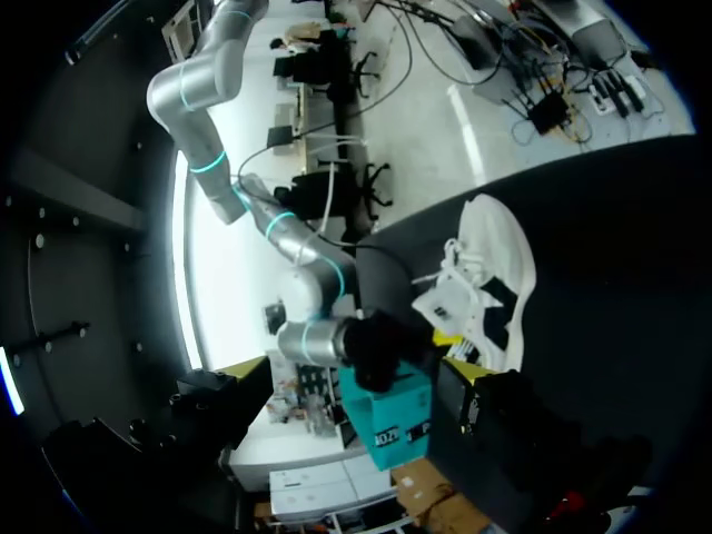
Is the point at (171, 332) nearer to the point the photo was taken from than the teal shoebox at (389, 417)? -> No
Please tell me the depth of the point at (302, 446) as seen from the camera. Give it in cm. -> 285 centimetres
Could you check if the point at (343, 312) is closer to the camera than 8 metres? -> Yes
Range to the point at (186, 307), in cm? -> 242 centimetres
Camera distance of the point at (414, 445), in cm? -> 51 centimetres
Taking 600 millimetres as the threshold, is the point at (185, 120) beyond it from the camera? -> No
